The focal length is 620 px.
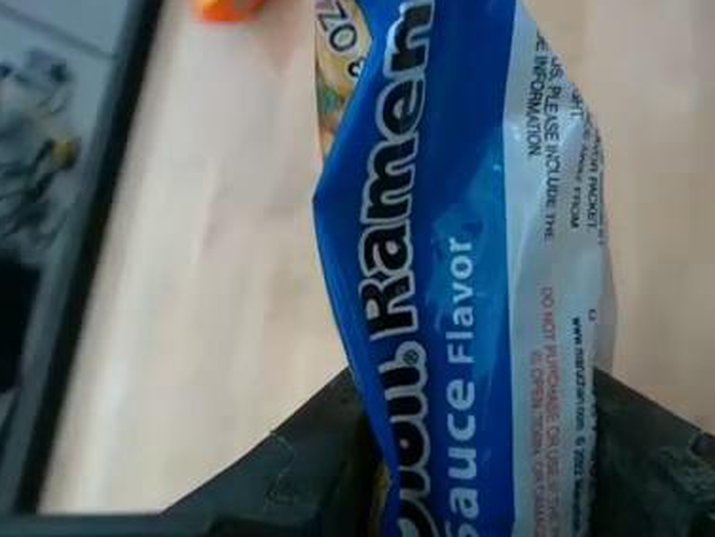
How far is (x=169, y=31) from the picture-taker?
1.602 ft

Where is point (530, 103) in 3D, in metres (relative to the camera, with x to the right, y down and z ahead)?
(0.022, -0.021, 0.075)

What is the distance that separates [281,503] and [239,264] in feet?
1.008

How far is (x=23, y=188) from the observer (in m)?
2.540

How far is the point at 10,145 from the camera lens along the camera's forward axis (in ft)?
8.891

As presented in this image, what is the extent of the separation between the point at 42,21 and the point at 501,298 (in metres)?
3.476

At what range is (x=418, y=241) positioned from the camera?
0.240ft

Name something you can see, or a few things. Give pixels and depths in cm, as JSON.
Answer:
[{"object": "blue-and-white noodle packet", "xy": [461, 255], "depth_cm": 7.2}]

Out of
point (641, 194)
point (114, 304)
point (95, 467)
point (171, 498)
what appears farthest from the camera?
point (114, 304)

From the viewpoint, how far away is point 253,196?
1.211 ft

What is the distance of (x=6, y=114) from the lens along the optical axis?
2814 millimetres

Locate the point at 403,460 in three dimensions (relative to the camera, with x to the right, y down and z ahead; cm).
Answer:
(0.6, 2.3, 7.3)

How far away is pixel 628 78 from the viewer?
9.51 inches

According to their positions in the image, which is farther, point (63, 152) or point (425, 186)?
point (63, 152)

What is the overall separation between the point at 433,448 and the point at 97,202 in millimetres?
441

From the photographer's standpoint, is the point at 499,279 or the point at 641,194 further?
the point at 641,194

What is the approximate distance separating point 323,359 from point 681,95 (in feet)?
0.638

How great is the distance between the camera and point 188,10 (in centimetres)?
47.8
